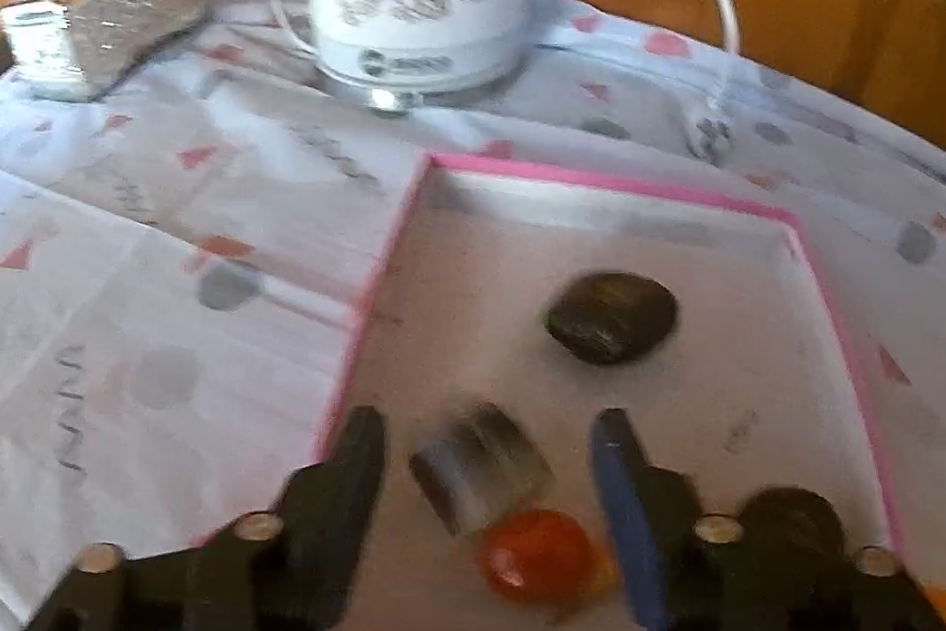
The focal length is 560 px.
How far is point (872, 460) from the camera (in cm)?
15.5
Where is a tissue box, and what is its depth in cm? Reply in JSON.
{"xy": [101, 14], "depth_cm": 31.8}
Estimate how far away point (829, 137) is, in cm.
36.5
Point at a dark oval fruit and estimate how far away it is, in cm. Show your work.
Location: (613, 317)
Opposite edges: (573, 279), (652, 352)
Size in pixels = sqrt((652 - 573)^2 + (352 - 279)^2) = 108 px
Physical size: about 3.9 cm
Distance = focal length * physical size / size in pixels = 560 * 3.9 / 108 = 20.2 cm
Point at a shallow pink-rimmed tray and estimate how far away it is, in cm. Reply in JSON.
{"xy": [609, 181], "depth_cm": 24.8}
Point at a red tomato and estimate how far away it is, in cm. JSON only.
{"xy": [536, 553], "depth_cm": 13.3}
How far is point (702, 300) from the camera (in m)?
0.233
